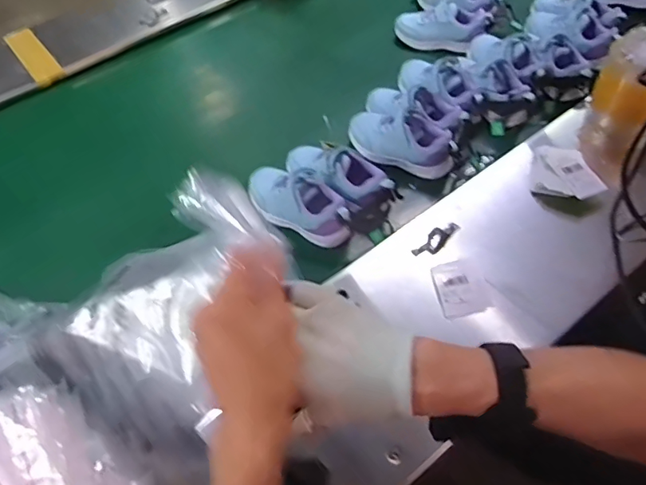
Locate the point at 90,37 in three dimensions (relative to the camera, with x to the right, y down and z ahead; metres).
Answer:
(-0.509, -0.448, 1.084)

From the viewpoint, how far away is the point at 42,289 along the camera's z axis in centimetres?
102.1

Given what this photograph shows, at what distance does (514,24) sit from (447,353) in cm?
83.5

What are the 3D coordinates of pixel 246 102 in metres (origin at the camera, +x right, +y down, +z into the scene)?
(-0.163, -0.296, 1.049)

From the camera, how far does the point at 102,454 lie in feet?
1.303

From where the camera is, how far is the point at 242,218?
0.385 m

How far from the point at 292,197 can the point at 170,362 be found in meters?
0.338

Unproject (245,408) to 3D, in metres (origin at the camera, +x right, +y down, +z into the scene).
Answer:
(-0.049, 0.104, 0.311)

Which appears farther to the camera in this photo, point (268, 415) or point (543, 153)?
point (543, 153)

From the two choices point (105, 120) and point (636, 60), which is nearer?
point (636, 60)

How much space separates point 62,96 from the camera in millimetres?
1023

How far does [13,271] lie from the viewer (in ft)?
3.284

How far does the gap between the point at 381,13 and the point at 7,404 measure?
101.2 centimetres

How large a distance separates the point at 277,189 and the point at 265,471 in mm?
469

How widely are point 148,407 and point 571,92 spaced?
2.681 ft

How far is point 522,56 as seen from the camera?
0.875 meters

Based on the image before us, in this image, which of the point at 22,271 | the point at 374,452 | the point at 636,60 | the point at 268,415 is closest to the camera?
the point at 268,415

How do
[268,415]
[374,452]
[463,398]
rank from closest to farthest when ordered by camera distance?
[268,415] → [463,398] → [374,452]

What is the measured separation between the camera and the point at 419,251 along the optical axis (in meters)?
0.665

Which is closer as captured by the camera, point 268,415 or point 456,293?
point 268,415

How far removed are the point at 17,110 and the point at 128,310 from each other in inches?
30.83

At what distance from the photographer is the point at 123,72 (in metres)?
1.049

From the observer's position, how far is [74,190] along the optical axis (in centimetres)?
105.6
